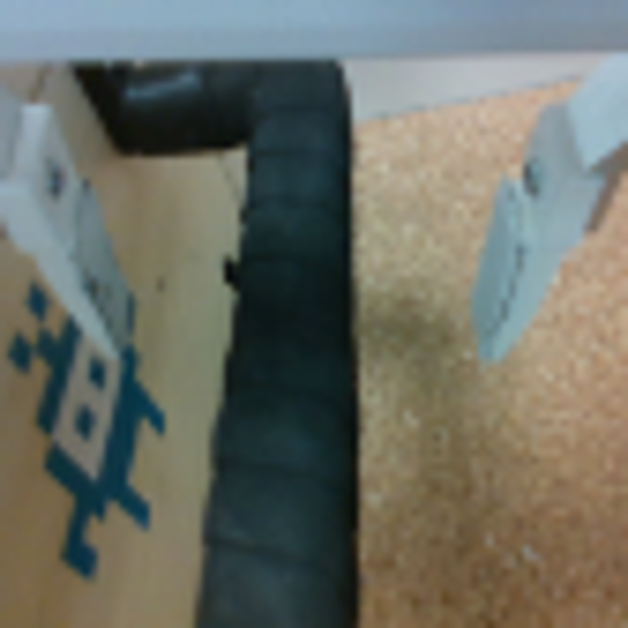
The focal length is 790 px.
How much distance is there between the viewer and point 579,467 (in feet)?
0.97

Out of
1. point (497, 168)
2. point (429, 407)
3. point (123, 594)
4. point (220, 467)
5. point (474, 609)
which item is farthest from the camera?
point (497, 168)

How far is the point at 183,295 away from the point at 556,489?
0.517 feet

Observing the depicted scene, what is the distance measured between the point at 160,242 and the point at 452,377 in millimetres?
134

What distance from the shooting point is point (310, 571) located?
0.451ft

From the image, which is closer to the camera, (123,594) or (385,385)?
(123,594)

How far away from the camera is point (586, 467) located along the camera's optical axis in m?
0.30

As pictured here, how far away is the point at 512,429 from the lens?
12.30 inches

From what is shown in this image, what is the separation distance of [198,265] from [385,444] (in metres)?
0.11

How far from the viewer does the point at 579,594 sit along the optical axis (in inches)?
10.57

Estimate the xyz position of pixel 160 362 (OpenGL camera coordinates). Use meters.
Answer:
(-0.055, -0.016, -0.270)

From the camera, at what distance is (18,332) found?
193 millimetres

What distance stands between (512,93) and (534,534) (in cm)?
25.6

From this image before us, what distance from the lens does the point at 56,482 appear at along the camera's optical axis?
199 mm

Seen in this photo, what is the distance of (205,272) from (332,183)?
0.431 feet

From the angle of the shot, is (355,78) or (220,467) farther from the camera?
(355,78)

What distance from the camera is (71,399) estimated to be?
0.21m

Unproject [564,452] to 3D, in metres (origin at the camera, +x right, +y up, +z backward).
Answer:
(0.092, -0.052, -0.301)

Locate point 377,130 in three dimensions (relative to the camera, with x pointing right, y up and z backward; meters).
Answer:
(0.032, 0.105, -0.448)

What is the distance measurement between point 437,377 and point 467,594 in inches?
3.64

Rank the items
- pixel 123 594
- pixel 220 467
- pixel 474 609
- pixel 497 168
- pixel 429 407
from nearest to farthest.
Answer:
1. pixel 220 467
2. pixel 123 594
3. pixel 474 609
4. pixel 429 407
5. pixel 497 168

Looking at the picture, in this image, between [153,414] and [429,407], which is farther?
[429,407]

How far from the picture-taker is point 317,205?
199 mm
